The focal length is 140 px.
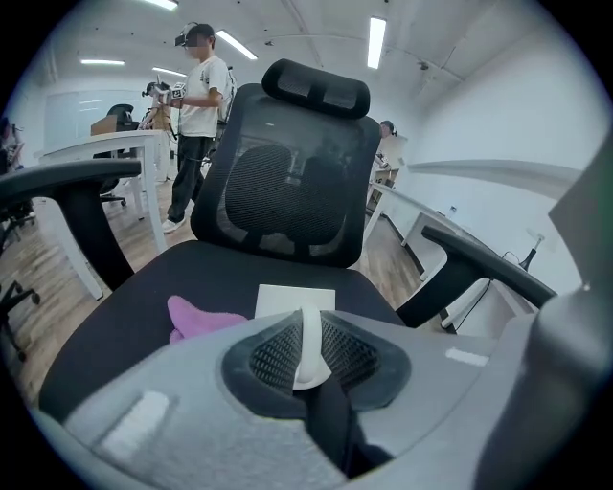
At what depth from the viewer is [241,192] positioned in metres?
0.33

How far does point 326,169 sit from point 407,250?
2.26 metres

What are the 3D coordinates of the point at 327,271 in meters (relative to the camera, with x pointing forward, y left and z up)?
(0.342, -0.045, -0.075)

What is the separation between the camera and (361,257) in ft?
4.75

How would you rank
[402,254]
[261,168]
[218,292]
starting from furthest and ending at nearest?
1. [402,254]
2. [261,168]
3. [218,292]

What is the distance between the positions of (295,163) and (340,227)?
211 mm

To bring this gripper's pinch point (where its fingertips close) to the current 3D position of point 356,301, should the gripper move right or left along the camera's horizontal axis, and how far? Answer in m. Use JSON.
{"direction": "right", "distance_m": 0.085}

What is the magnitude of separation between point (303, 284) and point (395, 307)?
3.428 ft

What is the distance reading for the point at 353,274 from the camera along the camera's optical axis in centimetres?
35.6

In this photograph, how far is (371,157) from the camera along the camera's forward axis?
40.5 centimetres

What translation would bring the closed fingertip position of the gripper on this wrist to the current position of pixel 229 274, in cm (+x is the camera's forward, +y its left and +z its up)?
(13.0, 15.1, -0.8)

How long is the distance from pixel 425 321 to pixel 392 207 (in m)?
3.84

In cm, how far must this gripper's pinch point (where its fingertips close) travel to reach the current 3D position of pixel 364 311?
17.6

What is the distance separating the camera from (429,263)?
142.6 centimetres

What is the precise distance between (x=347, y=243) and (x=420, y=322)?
0.852 ft

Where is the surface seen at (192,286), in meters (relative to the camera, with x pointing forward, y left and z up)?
(0.184, 0.179, -0.072)

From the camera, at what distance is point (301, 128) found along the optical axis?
0.35 m

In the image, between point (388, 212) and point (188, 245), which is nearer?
point (188, 245)

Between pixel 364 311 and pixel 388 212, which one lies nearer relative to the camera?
pixel 364 311

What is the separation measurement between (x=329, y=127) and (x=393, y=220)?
10.715 feet

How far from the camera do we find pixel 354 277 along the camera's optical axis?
34.4 cm

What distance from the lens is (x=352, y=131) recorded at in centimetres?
38.8

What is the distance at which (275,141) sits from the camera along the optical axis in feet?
1.12

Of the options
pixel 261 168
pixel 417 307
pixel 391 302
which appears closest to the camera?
pixel 417 307

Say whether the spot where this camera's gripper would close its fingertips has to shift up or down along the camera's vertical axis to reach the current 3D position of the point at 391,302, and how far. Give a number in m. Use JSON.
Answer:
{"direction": "down", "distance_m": 0.436}

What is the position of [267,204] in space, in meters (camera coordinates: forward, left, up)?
(0.349, 0.102, 0.090)

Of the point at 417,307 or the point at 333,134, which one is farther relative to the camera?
the point at 333,134
